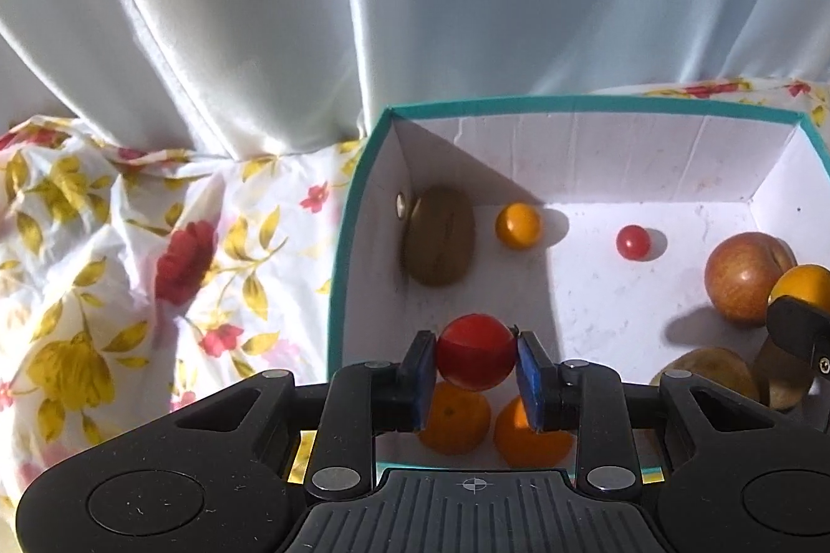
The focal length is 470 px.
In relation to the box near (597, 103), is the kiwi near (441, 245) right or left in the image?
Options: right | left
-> left
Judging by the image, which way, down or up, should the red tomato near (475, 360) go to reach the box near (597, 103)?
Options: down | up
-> up
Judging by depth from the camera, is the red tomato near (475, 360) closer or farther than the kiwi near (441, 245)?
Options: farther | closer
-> closer
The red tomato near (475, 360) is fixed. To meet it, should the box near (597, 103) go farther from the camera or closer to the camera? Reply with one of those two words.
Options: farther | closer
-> closer
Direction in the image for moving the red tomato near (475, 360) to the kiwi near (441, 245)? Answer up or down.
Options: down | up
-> up
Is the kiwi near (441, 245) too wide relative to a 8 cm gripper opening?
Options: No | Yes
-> No
